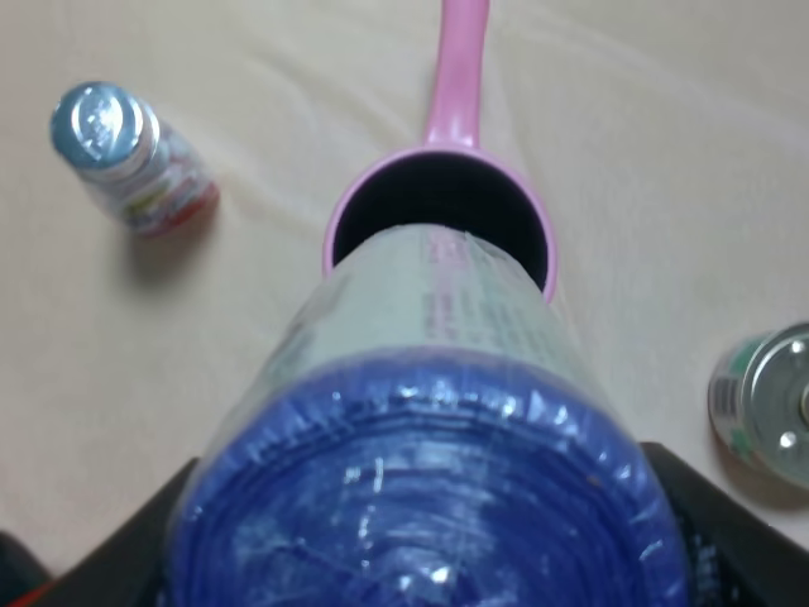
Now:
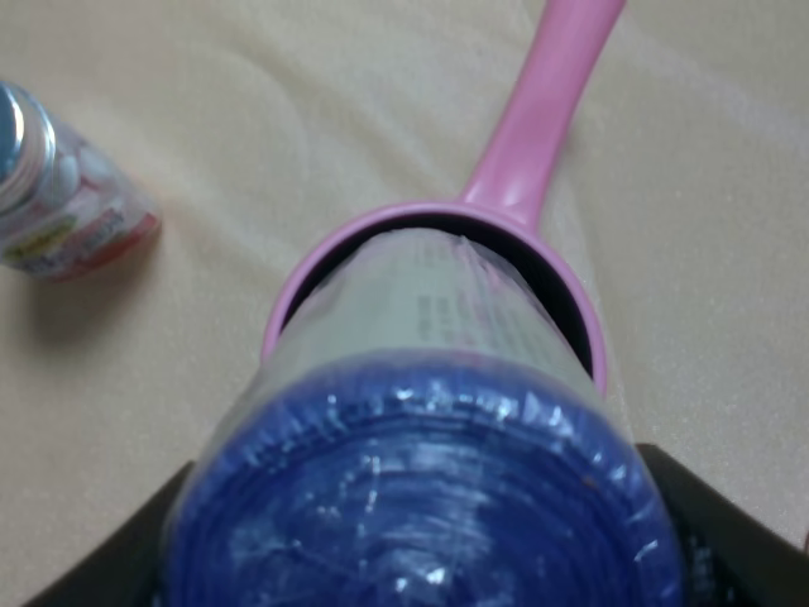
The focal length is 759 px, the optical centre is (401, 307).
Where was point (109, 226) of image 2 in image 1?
[188, 190]
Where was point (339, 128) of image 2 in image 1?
[342, 113]
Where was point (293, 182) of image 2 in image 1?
[312, 155]
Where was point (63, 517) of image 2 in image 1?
[166, 404]
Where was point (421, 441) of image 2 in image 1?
moved
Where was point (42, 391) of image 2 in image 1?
[144, 316]
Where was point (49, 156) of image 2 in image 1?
[155, 138]
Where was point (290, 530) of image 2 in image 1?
on the gripper
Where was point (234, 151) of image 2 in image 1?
[267, 135]
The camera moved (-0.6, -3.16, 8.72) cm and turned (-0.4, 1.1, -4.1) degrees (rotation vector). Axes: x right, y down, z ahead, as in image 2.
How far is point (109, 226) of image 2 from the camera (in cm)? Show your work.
In image 1: (188, 190)
Lens distortion: small
Without the rotation = (188, 190) rotated by (0.4, -1.1, 4.1) degrees = (181, 168)
Disparity in x = 181 - 109 = 72 px
Pixels from centre = 181 - 401 = -220 px
Depth = (focal length * move right - pixels from centre * move ahead) / disparity = (759 * (-0.6) - (-220) * 8.72) / 72 = (-455.4 - (-1918.4)) / 72 = 1463 / 72 = 20.3 cm
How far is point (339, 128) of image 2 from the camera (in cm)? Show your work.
In image 1: (342, 113)
Lens distortion: small
Without the rotation = (342, 113) rotated by (0.4, -1.1, 4.1) degrees = (341, 103)
Disparity in y = 103 - 128 = -25 px
Pixels from centre = 103 - 307 = -204 px
Depth = (focal length * move down - pixels from centre * move ahead) / disparity = (759 * (-3.16) - (-204) * 8.72) / (-25) = (-2398.44 - (-1778.88)) / (-25) = -619.56 / (-25) = 24.8 cm
